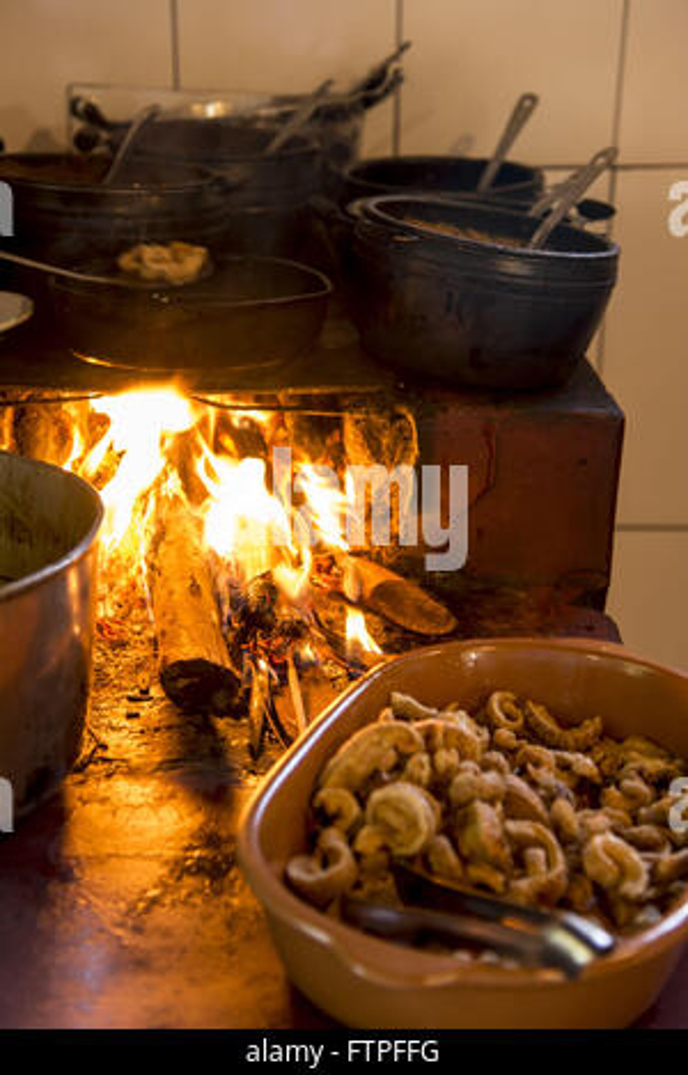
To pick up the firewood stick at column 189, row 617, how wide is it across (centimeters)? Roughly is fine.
around 6cm
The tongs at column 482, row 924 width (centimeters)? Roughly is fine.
around 3cm
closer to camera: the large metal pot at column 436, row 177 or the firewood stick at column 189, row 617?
the firewood stick
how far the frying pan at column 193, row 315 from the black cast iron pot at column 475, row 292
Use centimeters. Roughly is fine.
around 27cm
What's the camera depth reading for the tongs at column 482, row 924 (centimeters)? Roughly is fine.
around 113cm
